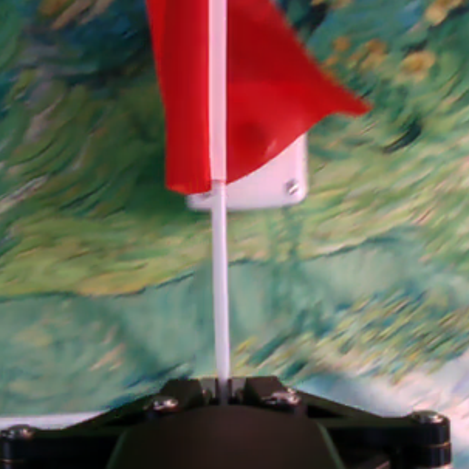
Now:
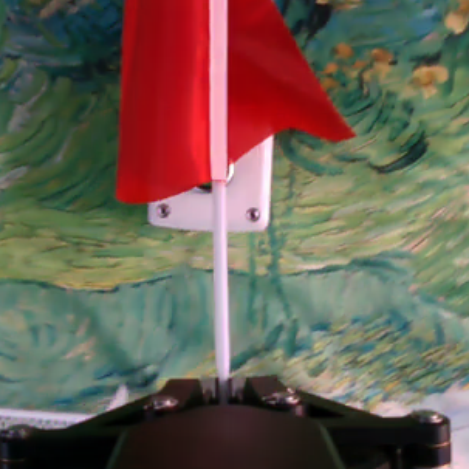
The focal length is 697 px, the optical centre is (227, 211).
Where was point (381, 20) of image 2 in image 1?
[370, 16]
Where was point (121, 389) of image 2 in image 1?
hidden
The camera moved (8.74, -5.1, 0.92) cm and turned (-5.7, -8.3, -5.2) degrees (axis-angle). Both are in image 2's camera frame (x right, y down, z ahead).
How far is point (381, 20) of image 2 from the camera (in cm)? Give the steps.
Match in image 1: (370, 16)
Lens distortion: small
Without the rotation = (370, 16) rotated by (5.7, 8.3, 5.2) degrees = (508, -52)
Shift in x = 508 - 381 = 127 px
Pixels from centre = 508 - 227 = 281 px
Depth = (focal length * move right - pixels from centre * move ahead) / shift = (697 * 8.74 - 281 * 0.92) / 127 = (6091.78 - 258.52) / 127 = 5833.26 / 127 = 45.9 cm
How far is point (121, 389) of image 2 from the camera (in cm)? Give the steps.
Match in image 1: hidden, so can't triangulate
Estimated depth ~ 49.3 cm
